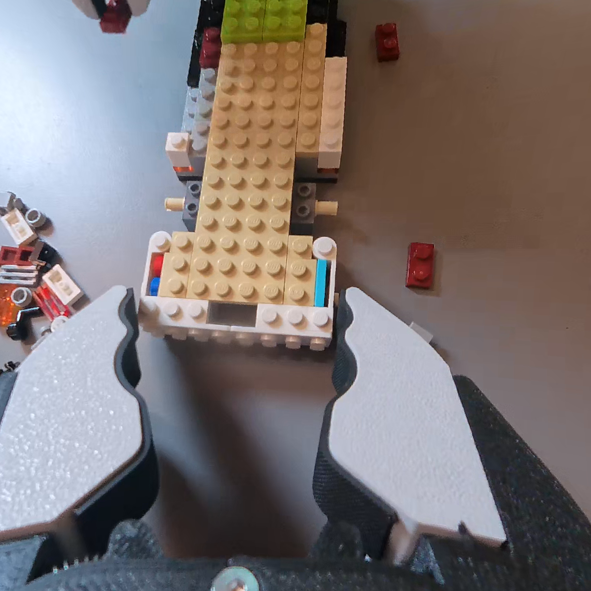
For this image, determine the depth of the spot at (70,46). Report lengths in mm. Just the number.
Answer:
188
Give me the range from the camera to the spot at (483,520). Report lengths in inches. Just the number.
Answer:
2.6
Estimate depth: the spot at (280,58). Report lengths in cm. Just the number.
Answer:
15.9
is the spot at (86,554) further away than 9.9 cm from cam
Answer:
Nope
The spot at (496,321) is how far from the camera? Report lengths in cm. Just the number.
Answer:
14.9
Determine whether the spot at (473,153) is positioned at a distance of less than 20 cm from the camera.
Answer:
Yep
